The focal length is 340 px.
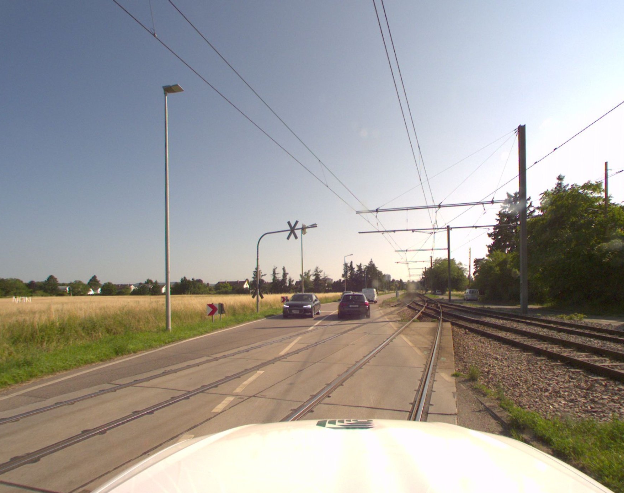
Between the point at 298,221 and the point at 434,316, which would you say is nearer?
the point at 434,316

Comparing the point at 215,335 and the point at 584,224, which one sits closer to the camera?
the point at 215,335

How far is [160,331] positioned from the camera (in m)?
12.0

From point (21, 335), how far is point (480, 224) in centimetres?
2305

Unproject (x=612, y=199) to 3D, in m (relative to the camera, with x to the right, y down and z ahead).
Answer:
(24.90, -3.85, 27.20)

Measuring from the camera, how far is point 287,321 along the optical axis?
1760cm

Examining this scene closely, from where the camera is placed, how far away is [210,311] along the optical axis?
15.4m

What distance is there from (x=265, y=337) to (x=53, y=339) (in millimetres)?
5611

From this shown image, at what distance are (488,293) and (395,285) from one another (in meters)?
16.3

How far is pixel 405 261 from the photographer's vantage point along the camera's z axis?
4926 centimetres

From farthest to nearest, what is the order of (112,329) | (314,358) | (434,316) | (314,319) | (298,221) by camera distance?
(298,221), (434,316), (314,319), (112,329), (314,358)

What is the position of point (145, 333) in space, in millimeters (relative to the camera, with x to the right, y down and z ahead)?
(-5449, 2878, 11605)

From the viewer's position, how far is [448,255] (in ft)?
156

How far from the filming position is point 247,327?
49.7 ft

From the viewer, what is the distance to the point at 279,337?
1148cm

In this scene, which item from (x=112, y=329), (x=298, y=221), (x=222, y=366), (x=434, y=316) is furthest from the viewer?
(x=298, y=221)

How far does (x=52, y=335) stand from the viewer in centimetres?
916

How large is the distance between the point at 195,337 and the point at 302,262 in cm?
2595

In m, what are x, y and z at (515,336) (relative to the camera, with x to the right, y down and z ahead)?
(7.24, 3.15, 11.44)

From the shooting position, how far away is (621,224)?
25499 mm

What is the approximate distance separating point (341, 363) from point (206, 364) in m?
2.91

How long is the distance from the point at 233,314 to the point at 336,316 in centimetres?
613

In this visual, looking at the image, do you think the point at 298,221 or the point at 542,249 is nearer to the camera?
the point at 298,221
